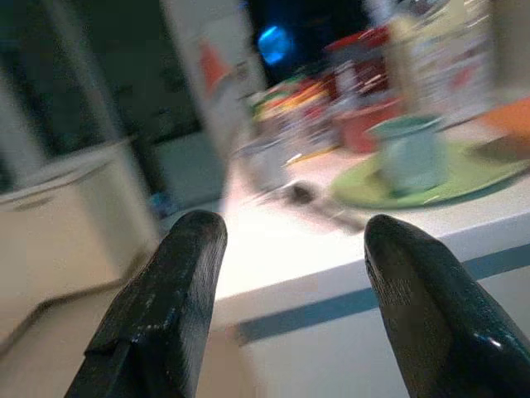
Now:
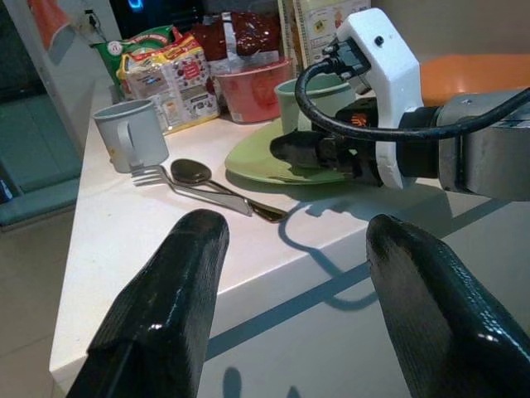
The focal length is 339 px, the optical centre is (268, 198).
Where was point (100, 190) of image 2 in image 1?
[239, 204]
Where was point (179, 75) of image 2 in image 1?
[304, 115]
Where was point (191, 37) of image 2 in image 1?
[316, 85]
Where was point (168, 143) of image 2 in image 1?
[292, 170]
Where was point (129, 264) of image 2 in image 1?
[254, 253]
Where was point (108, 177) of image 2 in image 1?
[245, 195]
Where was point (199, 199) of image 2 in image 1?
[308, 213]
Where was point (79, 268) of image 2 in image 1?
hidden
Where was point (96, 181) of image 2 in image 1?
[237, 197]
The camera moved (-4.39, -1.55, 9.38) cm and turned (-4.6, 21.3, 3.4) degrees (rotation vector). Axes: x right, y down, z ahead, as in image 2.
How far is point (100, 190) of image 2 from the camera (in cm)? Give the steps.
Same point in image 1: (239, 204)
Lens distortion: small
With the camera's turn undone = (239, 204) rotated by (4.6, -21.3, -3.4) degrees = (101, 182)
Disparity in y = 182 − 190 = -8 px, too small to triangulate
Depth ≈ 41.9 cm
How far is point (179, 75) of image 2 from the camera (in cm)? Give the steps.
Same point in image 1: (304, 115)
Lens distortion: small
With the camera's turn undone = (304, 115) rotated by (4.6, -21.3, -3.4) degrees = (169, 84)
Disparity in x = 169 − 179 = -10 px
Pixels from centre = 169 − 268 = -99 px
Depth = (focal length × move right − pixels from centre × move ahead) ÷ disparity = (339 × (-4.39) − (-99) × 9.38) ÷ (-10) = (-1488.21 − (-928.62)) ÷ (-10) = -559.59 ÷ (-10) = 56.0 cm
